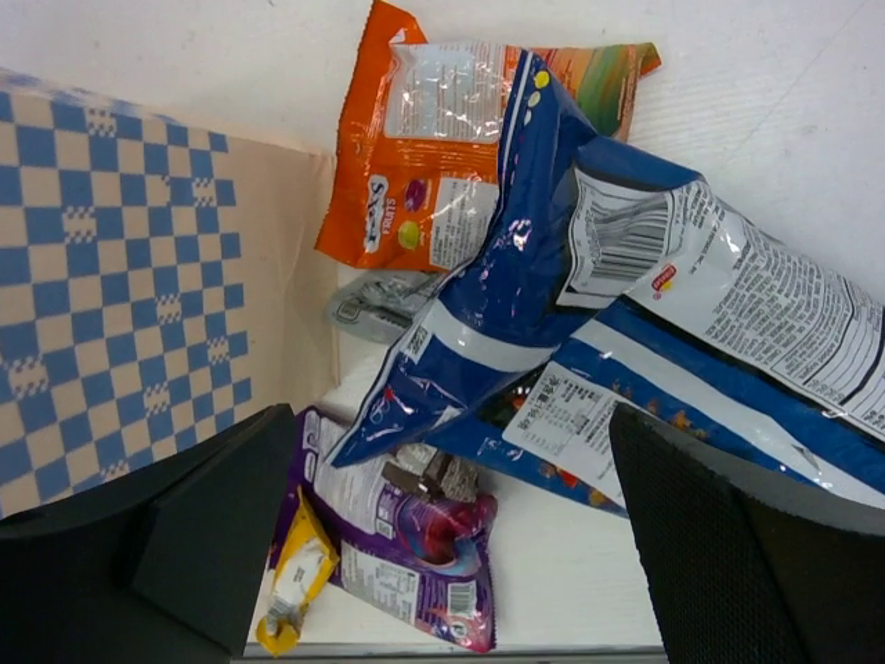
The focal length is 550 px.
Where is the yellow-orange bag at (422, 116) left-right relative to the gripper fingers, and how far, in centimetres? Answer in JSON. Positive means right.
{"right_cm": -1.5}

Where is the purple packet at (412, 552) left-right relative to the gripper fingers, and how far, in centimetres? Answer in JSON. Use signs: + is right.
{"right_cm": -2.4}

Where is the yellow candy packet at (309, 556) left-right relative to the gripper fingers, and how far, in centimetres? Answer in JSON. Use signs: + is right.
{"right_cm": -9.3}

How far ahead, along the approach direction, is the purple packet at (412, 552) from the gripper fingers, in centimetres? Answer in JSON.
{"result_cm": 3.3}

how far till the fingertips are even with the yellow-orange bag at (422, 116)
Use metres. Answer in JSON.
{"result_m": 0.180}

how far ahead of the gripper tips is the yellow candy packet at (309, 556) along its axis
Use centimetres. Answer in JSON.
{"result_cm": 3.5}

